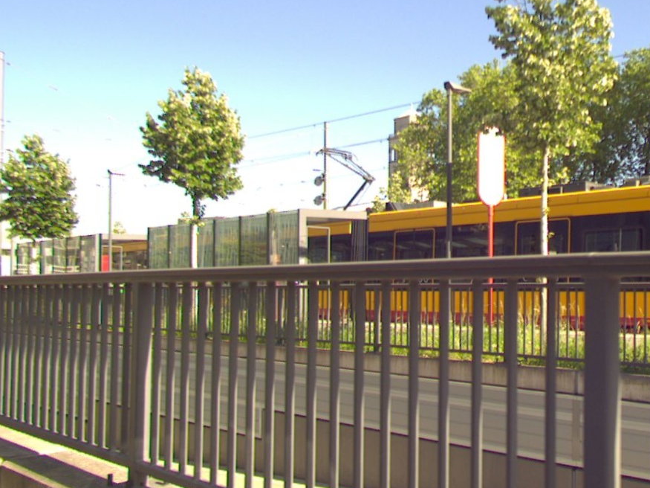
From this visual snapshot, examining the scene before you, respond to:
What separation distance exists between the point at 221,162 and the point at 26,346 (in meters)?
13.2

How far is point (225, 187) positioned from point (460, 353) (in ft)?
30.7

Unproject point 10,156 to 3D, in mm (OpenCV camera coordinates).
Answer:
(-9736, -2649, 25856)

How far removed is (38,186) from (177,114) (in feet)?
32.5

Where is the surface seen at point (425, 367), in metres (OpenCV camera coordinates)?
(1.36, 1.61, 9.88)

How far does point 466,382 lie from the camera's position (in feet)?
30.0

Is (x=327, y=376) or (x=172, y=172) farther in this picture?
(x=172, y=172)

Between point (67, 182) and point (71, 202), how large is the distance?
639 mm

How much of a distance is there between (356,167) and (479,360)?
576 inches

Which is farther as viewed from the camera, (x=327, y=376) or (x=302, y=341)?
(x=302, y=341)

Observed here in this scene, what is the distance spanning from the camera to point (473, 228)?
57.7 feet

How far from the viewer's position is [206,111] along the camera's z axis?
1784 centimetres

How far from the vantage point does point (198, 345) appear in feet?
47.7

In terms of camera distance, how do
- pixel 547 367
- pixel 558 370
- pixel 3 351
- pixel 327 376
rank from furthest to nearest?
1. pixel 327 376
2. pixel 547 367
3. pixel 558 370
4. pixel 3 351

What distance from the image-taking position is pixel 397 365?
1026 cm

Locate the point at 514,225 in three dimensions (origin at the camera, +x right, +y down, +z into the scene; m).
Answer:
(4.30, -0.43, 16.42)

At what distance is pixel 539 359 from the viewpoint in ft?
27.8

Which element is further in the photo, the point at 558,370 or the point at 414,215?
the point at 414,215

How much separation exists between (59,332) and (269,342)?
31.2ft

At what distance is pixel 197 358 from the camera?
47.2 feet

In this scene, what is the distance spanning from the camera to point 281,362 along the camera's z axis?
12.5 meters

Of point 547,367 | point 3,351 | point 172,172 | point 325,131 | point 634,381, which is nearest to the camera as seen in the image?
point 3,351

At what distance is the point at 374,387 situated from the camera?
1055 cm
